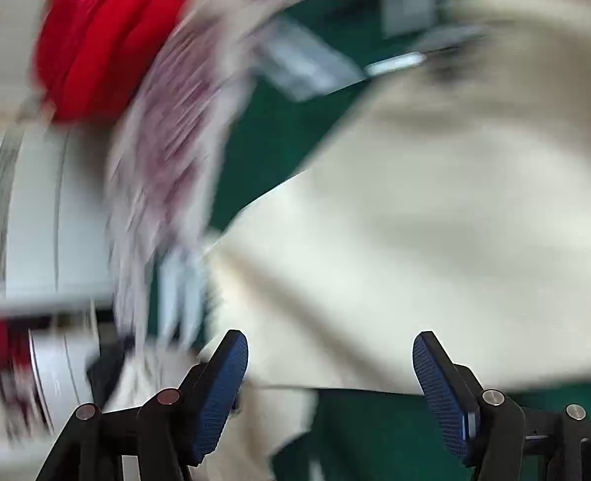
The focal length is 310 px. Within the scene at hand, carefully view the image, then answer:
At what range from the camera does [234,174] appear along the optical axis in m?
0.347

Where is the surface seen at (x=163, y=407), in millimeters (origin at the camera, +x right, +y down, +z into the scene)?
(-36, 43, 69)

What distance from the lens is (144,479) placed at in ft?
0.145

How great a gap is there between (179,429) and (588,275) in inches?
7.65

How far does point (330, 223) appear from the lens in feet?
0.786

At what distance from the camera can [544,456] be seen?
1.91 inches

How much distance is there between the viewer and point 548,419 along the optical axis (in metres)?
0.053

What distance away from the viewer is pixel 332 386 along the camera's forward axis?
22.3 cm

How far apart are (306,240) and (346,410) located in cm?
13.8

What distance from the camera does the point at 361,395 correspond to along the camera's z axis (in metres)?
0.204

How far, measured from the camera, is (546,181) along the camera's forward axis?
132mm

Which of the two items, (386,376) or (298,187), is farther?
(298,187)

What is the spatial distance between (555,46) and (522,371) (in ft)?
0.685

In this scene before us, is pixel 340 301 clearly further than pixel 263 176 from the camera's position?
No

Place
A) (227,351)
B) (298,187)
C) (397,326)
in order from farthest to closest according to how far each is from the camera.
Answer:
(298,187) → (397,326) → (227,351)

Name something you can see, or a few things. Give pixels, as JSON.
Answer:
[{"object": "cream sleeve", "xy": [480, 242]}, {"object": "red garment", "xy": [103, 23]}]

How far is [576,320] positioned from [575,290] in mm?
17

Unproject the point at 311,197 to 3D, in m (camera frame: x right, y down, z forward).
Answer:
(0.013, -0.036, 0.256)
